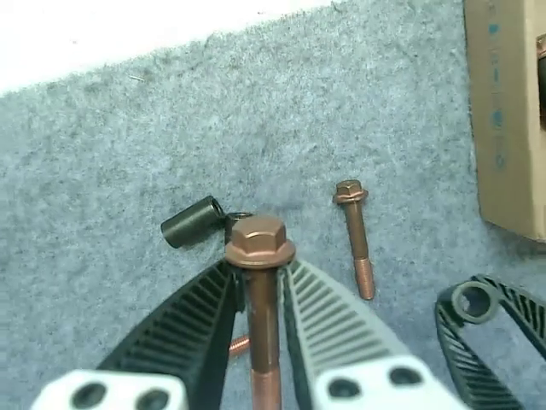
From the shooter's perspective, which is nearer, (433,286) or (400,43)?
(400,43)

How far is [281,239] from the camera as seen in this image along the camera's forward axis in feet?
0.372

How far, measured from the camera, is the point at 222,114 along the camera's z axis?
0.227 m

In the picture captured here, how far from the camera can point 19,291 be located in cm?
24.4

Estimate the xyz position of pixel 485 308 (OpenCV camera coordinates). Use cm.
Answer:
(9.0, 4.4, 16.3)

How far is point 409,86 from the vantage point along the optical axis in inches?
8.82

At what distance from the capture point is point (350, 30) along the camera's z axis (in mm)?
219

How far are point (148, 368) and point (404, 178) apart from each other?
0.192m

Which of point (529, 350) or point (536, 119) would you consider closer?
point (536, 119)

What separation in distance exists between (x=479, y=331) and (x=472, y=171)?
10.3 centimetres

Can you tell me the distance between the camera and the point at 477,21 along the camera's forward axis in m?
0.204

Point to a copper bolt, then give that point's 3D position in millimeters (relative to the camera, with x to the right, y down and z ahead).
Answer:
[263,308], at (-3, 31, 116)

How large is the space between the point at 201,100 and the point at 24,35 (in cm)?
10.8

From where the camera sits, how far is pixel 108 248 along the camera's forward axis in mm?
239

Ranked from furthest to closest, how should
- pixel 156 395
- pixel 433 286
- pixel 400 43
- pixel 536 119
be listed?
pixel 433 286 → pixel 400 43 → pixel 536 119 → pixel 156 395

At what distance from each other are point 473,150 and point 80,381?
0.230 meters

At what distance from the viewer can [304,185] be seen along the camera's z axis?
9.17 inches

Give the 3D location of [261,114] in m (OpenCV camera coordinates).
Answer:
(-0.007, -0.053, 0.227)
